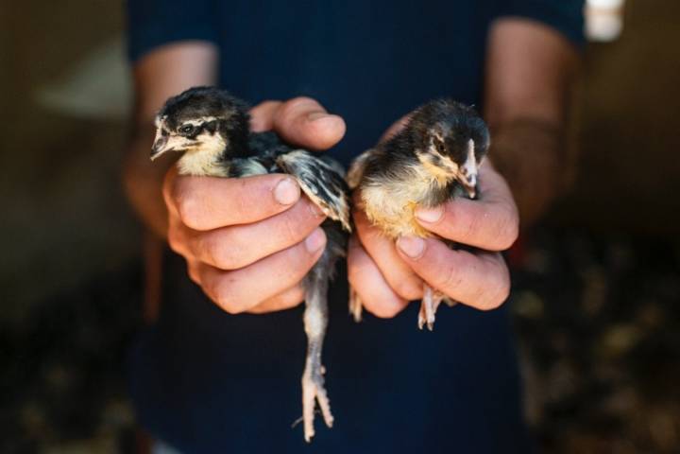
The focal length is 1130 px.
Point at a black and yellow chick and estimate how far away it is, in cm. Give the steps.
Location: (259, 155)
Endpoints: (205, 87), (332, 419)
Size in pixels = √((332 - 205)² + (419 - 87)²) = 355 px
Actual size ≈ 18.0 cm
Distance = focal length × actual size / size in pixels = 1130 × 18.0 / 355 = 57.3 cm
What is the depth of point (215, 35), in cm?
75.0
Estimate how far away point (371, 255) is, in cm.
56.1
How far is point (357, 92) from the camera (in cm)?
69.0
